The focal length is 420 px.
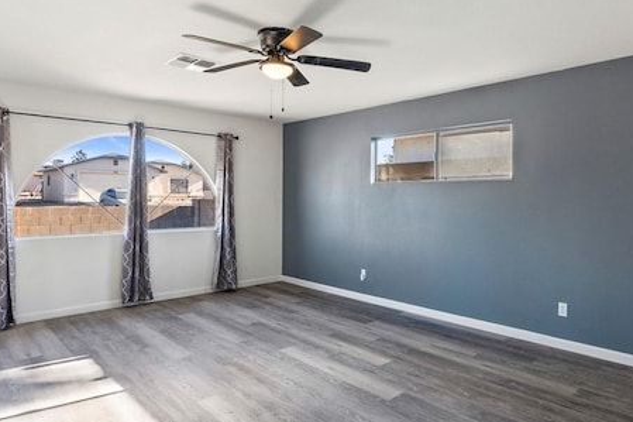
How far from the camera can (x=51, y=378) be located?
11.1 ft

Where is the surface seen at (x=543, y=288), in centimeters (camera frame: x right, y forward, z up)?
(214, 384, -73)

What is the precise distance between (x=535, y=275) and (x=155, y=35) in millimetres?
3848

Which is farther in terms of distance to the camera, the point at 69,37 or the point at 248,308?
the point at 248,308

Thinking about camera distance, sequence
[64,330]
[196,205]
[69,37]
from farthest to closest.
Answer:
[196,205] → [64,330] → [69,37]

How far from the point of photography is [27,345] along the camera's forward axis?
13.5ft

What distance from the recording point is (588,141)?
3531 mm

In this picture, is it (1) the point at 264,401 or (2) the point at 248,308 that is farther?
(2) the point at 248,308

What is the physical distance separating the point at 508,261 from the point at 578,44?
2.05 metres

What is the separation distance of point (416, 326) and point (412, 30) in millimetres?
2955

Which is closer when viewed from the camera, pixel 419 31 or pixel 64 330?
pixel 419 31

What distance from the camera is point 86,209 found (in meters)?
5.32

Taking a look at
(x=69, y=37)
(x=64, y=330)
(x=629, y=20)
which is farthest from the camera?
(x=64, y=330)

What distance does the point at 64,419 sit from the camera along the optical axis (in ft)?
9.05

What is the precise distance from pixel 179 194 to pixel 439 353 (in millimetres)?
4075

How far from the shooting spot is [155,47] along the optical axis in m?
3.46

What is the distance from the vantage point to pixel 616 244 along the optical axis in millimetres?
3379

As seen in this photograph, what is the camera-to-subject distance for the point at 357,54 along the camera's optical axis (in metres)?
3.48

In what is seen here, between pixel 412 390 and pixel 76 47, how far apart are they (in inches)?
145

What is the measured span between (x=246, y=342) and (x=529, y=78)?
3.71 m

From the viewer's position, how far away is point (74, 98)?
5.06m

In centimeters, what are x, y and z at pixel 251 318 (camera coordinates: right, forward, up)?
(-71, 486, -120)

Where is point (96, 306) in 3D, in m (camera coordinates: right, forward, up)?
(-2.60, 5.29, -1.14)
